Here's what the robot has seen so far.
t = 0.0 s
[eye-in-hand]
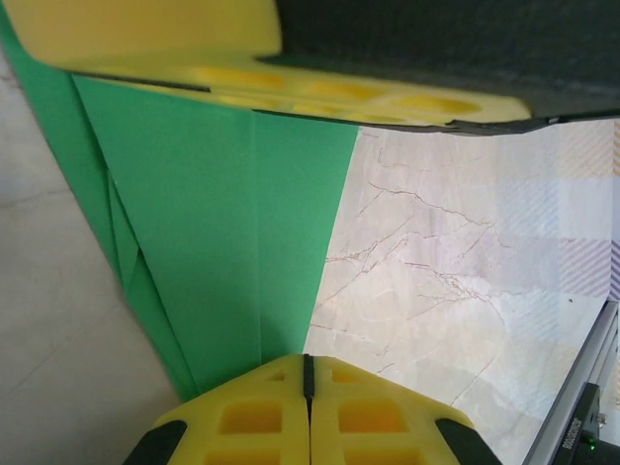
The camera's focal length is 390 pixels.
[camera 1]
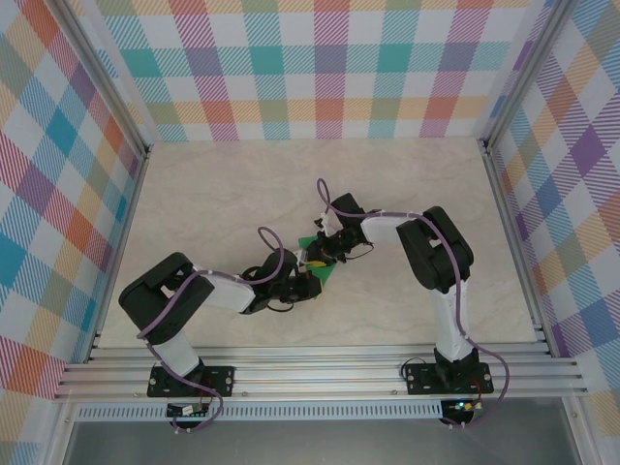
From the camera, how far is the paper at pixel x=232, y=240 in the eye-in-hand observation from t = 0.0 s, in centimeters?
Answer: approx. 8 cm
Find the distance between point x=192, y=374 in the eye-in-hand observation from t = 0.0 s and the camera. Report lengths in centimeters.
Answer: approx. 8 cm
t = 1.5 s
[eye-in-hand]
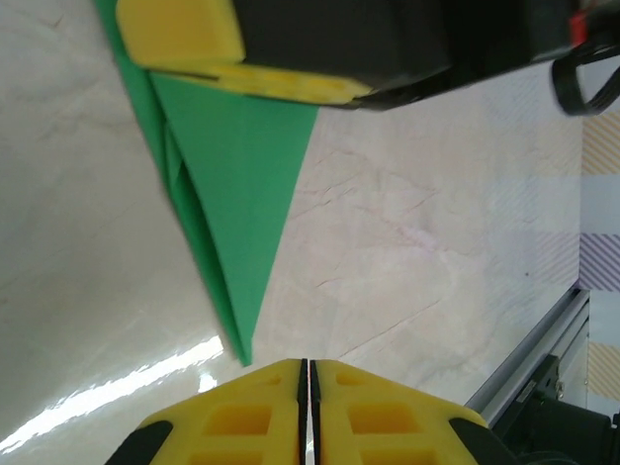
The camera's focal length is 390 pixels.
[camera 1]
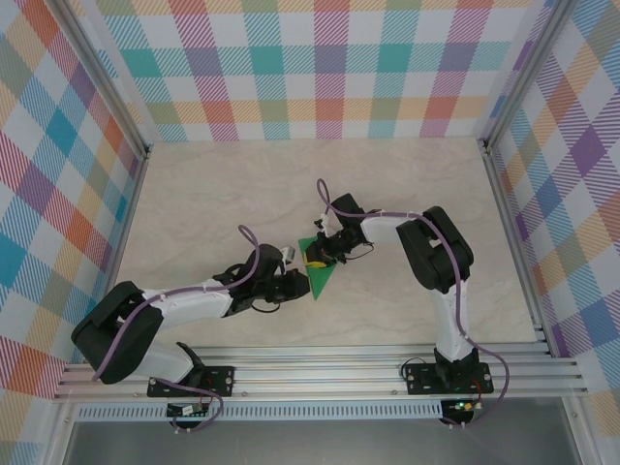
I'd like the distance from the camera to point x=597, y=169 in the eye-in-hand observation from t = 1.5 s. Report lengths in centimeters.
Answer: approx. 56 cm
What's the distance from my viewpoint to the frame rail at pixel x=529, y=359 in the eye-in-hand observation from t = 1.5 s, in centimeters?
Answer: approx. 40 cm
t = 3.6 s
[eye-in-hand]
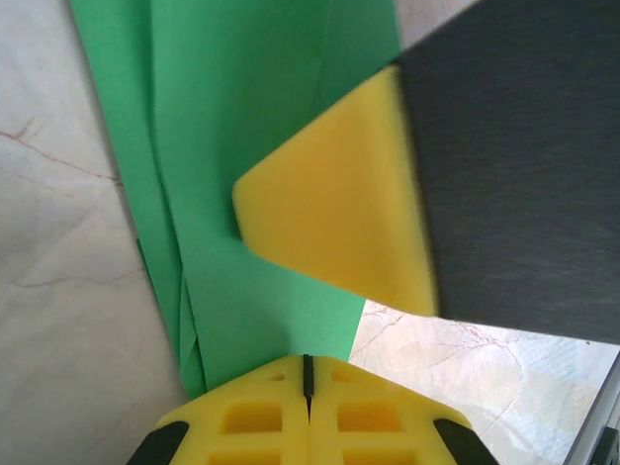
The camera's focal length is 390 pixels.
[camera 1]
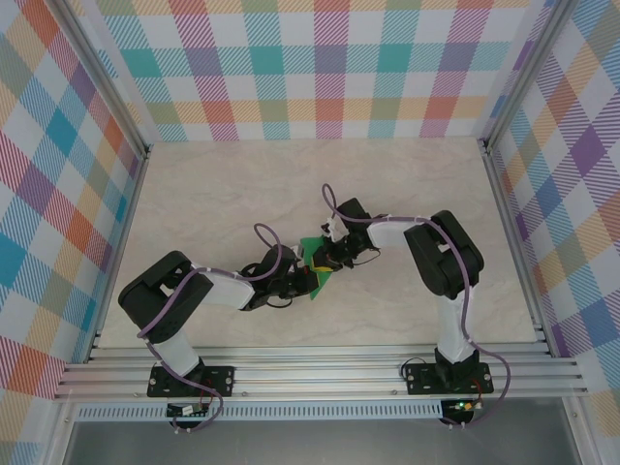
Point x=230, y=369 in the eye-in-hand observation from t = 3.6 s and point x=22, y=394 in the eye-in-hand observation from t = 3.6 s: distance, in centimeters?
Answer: approx. 4 cm
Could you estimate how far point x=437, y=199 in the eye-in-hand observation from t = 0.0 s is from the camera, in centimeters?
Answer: approx. 15 cm
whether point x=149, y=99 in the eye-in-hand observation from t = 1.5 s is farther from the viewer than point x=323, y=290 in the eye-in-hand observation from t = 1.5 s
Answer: no
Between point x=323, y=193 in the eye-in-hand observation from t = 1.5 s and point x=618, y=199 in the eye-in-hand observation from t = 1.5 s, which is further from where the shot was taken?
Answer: point x=618, y=199 in the eye-in-hand observation from t = 1.5 s
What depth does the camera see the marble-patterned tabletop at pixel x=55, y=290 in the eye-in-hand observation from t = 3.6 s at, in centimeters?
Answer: approx. 6 cm
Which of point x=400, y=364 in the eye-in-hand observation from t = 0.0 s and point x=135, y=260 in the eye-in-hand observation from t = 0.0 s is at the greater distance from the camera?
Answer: point x=400, y=364 in the eye-in-hand observation from t = 0.0 s
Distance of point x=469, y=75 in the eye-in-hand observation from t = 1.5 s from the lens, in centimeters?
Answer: approx. 9 cm
